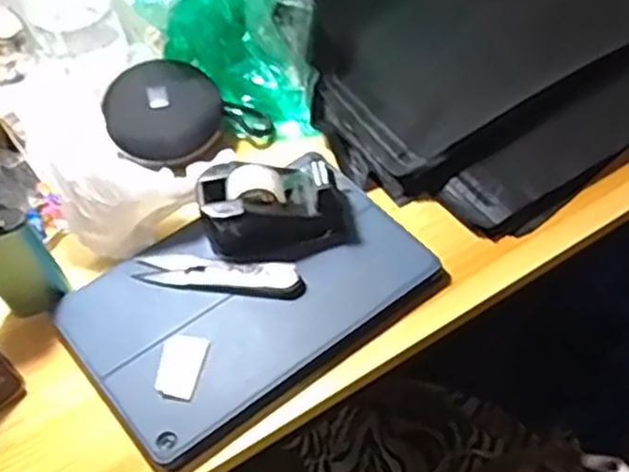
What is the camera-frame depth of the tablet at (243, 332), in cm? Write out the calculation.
Opposite edges: (108, 404), (387, 212)
Actual span across the line of sight: about 24.5 cm
Apparent span = sqrt((387 - 108)^2 + (404 - 212)^2) = 339 px
Focal length: about 710 px
Depth = focal length * actual span / apparent span = 710 * 24.5 / 339 = 51.3 cm
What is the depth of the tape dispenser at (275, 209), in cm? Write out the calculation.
Opposite edges: (201, 215), (348, 205)
Actual span across the line of sight: about 10.7 cm
Apparent span = sqrt((348 - 201)^2 + (215 - 205)^2) = 147 px
Depth = focal length * actual span / apparent span = 710 * 10.7 / 147 = 51.7 cm
